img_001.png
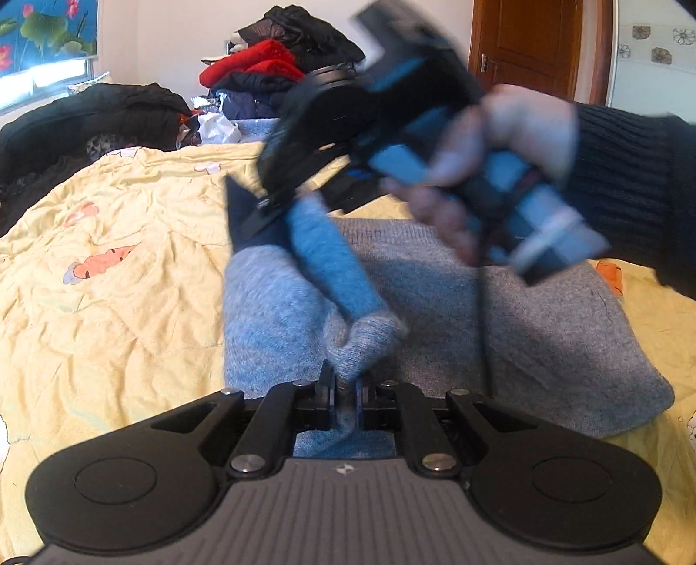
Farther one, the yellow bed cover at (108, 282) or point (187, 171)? point (187, 171)
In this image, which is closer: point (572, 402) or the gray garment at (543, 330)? point (572, 402)
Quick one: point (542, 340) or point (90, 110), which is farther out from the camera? point (90, 110)
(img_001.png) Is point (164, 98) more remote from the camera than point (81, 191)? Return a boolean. true
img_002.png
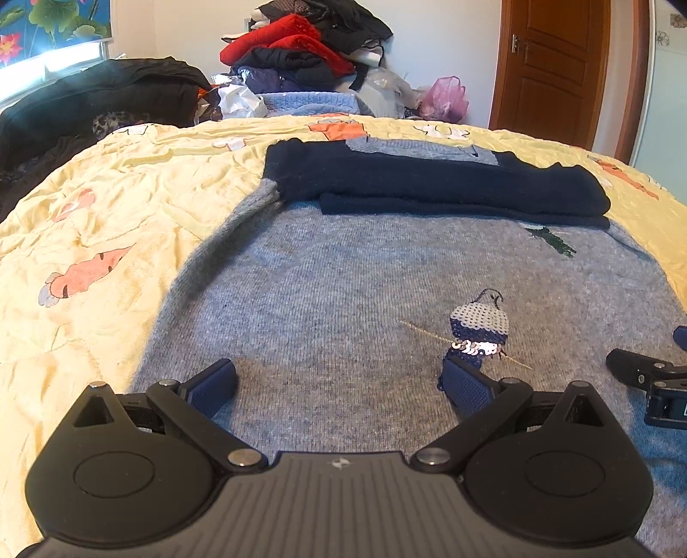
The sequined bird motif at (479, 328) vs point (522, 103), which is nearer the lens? sequined bird motif at (479, 328)
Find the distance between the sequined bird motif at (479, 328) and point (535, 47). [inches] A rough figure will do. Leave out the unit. 96
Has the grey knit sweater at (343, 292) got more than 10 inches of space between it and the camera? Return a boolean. false
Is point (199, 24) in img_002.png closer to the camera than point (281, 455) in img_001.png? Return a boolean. false
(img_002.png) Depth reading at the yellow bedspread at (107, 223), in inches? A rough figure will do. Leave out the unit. 10
